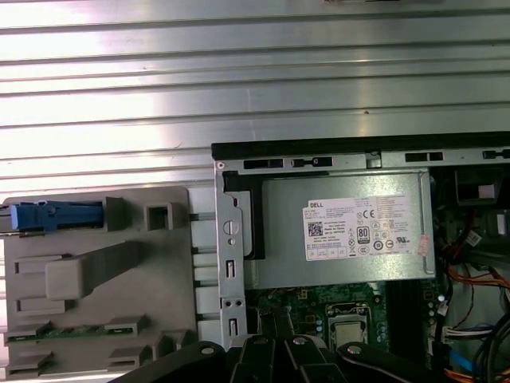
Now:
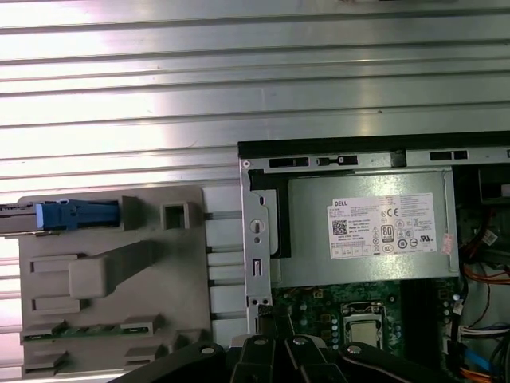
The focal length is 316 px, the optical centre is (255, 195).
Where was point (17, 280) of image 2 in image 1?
[3, 281]
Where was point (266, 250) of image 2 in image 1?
[240, 251]
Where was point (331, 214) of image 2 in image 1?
[306, 215]
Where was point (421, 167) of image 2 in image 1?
[397, 168]
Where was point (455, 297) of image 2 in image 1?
[440, 298]
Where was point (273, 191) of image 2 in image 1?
[247, 192]
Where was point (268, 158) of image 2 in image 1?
[243, 159]
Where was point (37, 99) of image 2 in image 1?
[22, 100]
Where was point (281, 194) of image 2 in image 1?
[255, 195]
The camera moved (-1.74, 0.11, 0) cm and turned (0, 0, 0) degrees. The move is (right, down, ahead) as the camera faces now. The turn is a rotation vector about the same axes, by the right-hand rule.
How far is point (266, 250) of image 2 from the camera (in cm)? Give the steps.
Same point in image 1: (240, 251)
Lens distortion: small
With the camera's turn undone = (240, 251) rotated by (0, 0, 0) degrees = (240, 251)
Parallax in x = 240 - 266 = -26 px
Pixels from centre = 240 - 255 = -15 px
Depth = (focal length · move right - pixels from centre · move ahead) / parallax = (316 · (-1.74) - (-15) · 0) / (-26) = (-549.84 - 0) / (-26) = -549.84 / (-26) = 21.1 cm
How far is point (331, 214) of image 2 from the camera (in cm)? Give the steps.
Same point in image 1: (306, 215)
Lens distortion: small
With the camera's turn undone = (306, 215) rotated by (0, 0, 0) degrees = (306, 215)
Parallax in x = 306 - 331 = -25 px
Pixels from centre = 306 - 255 = 51 px
Depth = (focal length · move right - pixels from centre · move ahead) / parallax = (316 · (-1.74) - 51 · 0) / (-25) = (-549.84 - 0) / (-25) = -549.84 / (-25) = 22.0 cm
